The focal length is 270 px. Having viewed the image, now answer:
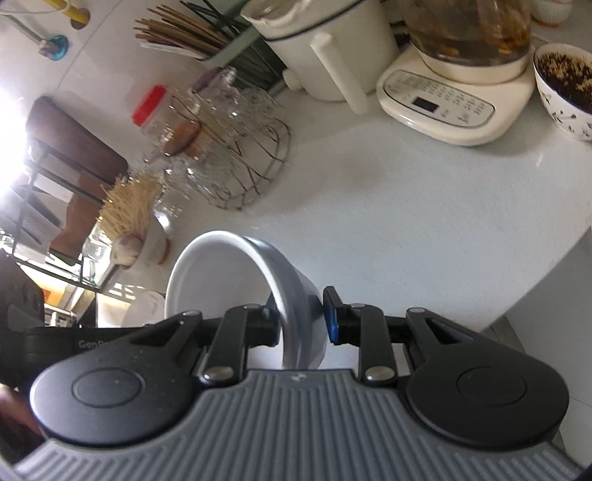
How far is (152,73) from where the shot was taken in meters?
0.430

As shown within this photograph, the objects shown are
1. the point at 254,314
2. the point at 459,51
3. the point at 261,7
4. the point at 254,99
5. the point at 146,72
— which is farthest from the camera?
the point at 146,72

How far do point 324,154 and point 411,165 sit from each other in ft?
0.388

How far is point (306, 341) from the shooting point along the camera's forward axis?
112 millimetres

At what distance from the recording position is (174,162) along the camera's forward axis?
0.350 m

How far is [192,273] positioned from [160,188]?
0.322 meters

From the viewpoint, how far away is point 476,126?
210mm

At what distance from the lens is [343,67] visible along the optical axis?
256 millimetres

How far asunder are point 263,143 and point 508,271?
0.373 m

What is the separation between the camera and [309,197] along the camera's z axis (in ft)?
1.090

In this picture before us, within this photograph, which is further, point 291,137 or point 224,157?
point 291,137

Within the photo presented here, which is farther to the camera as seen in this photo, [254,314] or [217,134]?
[217,134]

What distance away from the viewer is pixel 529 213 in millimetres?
187

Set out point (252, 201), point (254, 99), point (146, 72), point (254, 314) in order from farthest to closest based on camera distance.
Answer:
1. point (146, 72)
2. point (252, 201)
3. point (254, 99)
4. point (254, 314)

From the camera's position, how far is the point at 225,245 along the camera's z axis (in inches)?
6.33

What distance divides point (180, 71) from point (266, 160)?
286 mm

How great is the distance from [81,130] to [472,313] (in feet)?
2.298

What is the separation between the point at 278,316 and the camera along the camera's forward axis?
103 millimetres

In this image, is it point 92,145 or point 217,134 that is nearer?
point 217,134

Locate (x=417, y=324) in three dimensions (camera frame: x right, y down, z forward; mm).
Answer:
(38, 31, 79)

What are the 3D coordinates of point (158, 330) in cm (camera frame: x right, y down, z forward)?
(-4.5, 3.3, 7.5)

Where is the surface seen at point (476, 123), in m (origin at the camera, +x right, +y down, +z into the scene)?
(0.171, -0.101, 0.211)

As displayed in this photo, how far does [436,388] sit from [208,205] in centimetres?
44.1
